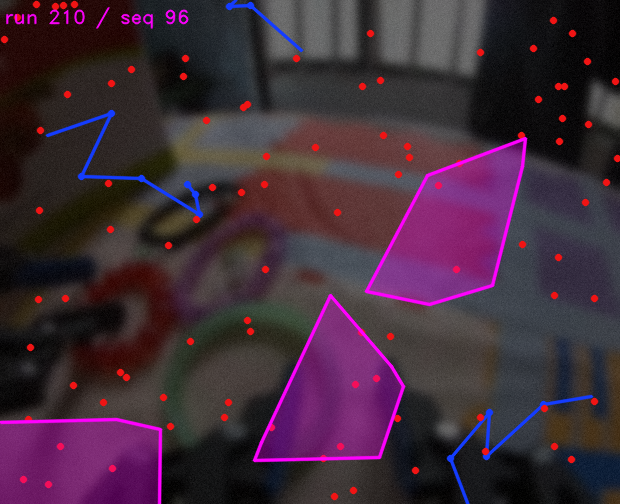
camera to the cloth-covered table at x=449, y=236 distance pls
17.4 cm
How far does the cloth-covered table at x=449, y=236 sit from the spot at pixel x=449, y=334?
6.6 cm
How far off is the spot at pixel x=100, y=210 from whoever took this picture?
24.3 cm
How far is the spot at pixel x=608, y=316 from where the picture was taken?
12.1 cm
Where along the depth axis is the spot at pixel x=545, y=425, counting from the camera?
9.2 cm
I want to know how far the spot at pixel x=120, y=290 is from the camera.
17.1 cm
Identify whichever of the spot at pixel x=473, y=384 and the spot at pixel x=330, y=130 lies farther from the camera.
the spot at pixel x=330, y=130
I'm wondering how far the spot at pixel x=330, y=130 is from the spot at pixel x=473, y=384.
24.5 cm
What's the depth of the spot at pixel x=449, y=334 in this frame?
13.0 cm
